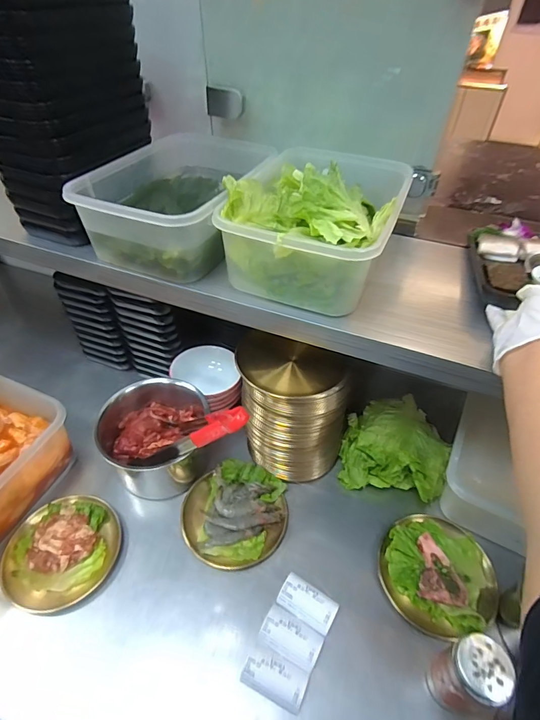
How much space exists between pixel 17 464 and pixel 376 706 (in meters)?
0.581

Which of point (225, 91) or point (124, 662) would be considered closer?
point (124, 662)

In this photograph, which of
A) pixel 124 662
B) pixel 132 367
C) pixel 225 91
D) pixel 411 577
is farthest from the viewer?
pixel 132 367

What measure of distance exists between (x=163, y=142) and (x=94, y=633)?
0.762 meters

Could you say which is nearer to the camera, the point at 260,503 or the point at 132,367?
the point at 260,503

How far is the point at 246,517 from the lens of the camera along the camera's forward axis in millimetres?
631

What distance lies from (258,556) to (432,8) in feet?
2.642

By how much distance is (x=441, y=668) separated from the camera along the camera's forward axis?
468 mm

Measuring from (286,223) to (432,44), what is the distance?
33.6 cm

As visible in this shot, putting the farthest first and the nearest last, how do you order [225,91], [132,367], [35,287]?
[35,287]
[132,367]
[225,91]

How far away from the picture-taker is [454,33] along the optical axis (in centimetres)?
54.0

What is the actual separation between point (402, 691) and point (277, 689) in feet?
0.513

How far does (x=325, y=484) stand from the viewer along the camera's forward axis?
0.706 meters

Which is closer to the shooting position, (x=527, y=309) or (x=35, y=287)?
(x=527, y=309)

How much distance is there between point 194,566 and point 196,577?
1.6 cm

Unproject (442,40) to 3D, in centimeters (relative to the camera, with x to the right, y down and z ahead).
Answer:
(23.8, -43.9, 55.0)

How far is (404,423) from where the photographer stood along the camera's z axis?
72.4 cm

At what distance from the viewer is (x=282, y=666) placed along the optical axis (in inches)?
19.78

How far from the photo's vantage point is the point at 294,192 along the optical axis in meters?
0.583

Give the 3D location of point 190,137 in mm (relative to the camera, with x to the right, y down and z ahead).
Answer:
(-139, -389, 700)

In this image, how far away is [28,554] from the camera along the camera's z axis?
0.590m

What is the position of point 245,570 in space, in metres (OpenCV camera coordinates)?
(-0.036, 0.313, 0.595)

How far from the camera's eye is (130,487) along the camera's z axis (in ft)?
2.279
